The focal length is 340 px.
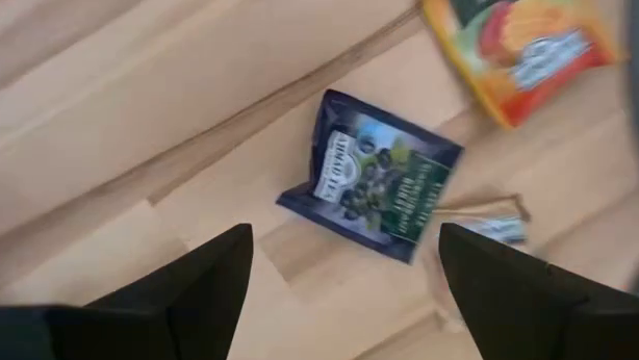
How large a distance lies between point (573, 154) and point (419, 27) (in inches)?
4.22

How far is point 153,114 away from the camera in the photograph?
0.479ft

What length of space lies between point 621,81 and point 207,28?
201mm

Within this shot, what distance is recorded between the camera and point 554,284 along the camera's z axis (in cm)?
6.5

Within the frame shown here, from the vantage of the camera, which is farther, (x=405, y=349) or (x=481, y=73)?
(x=405, y=349)

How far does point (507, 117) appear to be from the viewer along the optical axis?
0.15 m

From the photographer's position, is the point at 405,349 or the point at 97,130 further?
the point at 405,349

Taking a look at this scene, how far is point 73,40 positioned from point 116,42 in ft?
0.05

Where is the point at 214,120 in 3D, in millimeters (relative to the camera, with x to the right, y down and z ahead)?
(-47, -27, 150)

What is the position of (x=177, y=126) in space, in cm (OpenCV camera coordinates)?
(-6.3, -2.4, 14.8)

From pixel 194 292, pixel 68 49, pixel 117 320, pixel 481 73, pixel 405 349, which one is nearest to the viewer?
pixel 117 320

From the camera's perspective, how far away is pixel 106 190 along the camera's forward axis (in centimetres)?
15.2

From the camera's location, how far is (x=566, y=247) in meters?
0.19

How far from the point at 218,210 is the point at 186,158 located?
28 millimetres

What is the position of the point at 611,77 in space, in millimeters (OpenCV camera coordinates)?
(145, -51, 167)

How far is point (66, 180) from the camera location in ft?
0.49

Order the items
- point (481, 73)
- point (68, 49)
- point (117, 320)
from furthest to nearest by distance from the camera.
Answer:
point (481, 73), point (68, 49), point (117, 320)

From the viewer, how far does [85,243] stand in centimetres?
15.6

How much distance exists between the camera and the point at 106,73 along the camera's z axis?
5.49 inches

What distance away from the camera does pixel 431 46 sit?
153 millimetres

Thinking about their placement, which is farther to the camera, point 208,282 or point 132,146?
point 132,146

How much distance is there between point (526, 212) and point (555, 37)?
0.287 ft

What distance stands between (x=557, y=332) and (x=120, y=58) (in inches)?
6.61
